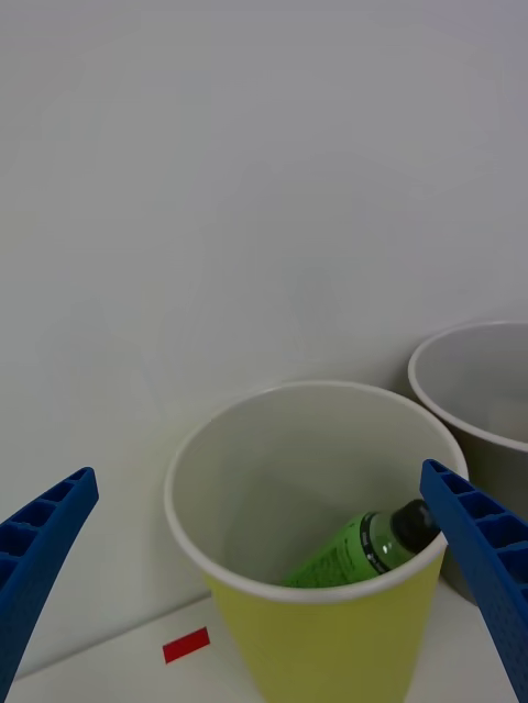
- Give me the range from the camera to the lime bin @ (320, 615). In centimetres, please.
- 23.4 cm or so.
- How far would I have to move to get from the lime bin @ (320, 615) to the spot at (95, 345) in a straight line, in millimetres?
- That's roughly 237 mm.
